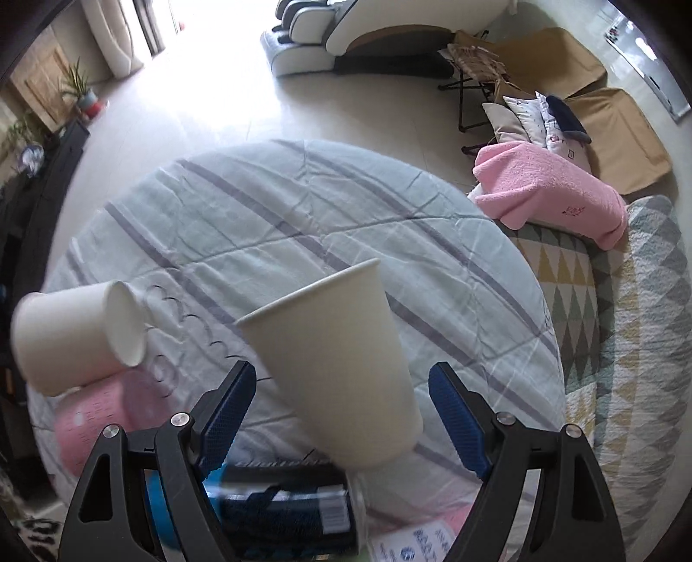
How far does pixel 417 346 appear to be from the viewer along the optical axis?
6.45 inches

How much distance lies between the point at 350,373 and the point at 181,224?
0.499 feet

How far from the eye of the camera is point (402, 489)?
0.481ft

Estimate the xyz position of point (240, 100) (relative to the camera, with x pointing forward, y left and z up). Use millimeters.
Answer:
(1019, 511, 1003)

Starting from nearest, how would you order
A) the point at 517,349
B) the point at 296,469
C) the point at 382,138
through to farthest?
1. the point at 296,469
2. the point at 517,349
3. the point at 382,138

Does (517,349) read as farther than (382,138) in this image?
No

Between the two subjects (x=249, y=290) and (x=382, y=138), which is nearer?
(x=249, y=290)

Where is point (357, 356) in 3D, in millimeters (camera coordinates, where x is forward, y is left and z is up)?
(98, -6, -22)

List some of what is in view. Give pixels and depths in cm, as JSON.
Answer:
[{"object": "pink towel", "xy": [549, 195], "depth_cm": 44.5}]

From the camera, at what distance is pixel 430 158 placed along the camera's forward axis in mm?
1069

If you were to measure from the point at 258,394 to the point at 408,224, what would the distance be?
0.488 feet

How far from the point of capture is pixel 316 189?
0.173m

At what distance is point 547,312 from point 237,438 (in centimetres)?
26.8

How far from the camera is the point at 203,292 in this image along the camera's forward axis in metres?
0.153

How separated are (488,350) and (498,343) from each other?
0.48 inches

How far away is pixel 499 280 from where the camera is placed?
0.180m

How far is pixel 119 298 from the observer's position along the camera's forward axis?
11.7 centimetres

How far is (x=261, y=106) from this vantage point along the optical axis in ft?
3.347
